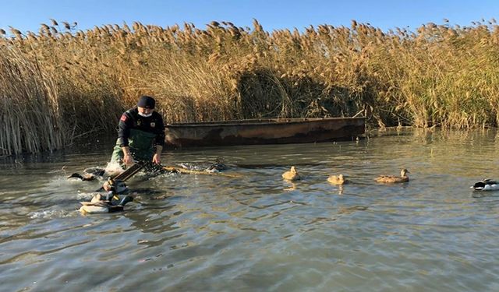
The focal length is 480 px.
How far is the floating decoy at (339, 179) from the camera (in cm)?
672.7
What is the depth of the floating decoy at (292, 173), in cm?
714.1
